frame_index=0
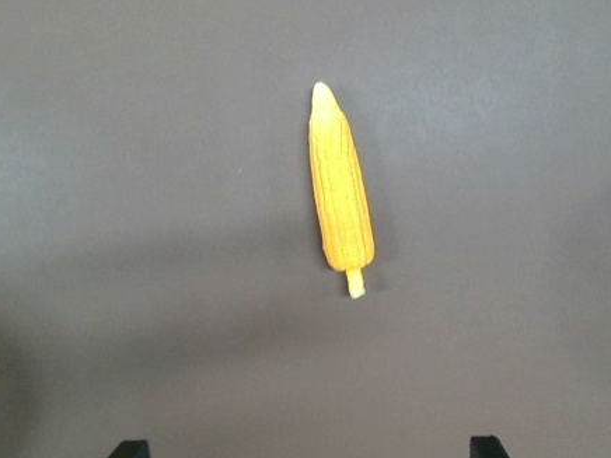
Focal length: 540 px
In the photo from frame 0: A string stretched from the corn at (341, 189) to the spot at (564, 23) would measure 27.2 cm.
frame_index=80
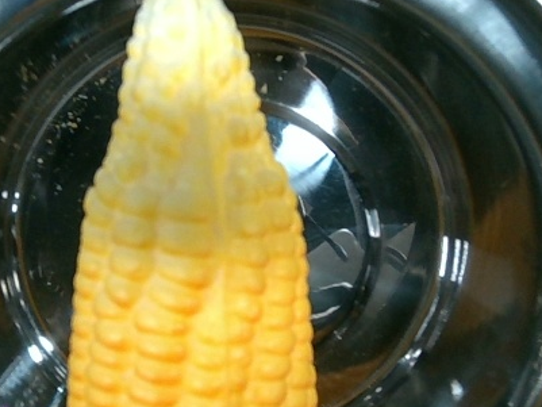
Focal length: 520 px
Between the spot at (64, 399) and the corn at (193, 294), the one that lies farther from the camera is the spot at (64, 399).
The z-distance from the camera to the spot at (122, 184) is 8.2 cm.
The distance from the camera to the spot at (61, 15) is 14.7 cm.
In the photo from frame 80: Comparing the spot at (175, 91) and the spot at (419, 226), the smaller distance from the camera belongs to the spot at (175, 91).
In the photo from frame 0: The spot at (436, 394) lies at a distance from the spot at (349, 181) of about 25.3 cm.
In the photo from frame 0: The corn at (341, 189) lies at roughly 51.9 cm from the camera.
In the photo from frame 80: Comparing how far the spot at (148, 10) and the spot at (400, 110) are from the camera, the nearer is the spot at (148, 10).
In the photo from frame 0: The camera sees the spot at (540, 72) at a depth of 52.2 cm.
